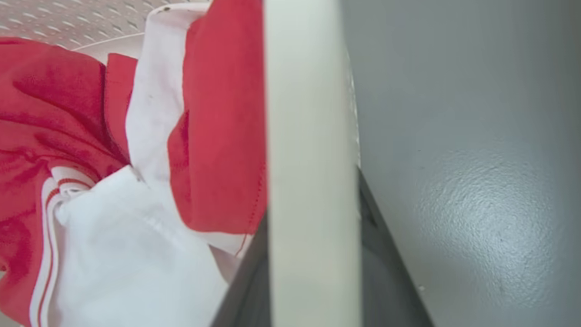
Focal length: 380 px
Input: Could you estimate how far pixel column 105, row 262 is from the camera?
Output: 173 mm
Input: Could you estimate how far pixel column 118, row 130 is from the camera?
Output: 192 mm
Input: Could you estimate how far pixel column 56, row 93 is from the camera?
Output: 188 mm
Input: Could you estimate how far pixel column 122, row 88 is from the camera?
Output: 194 mm
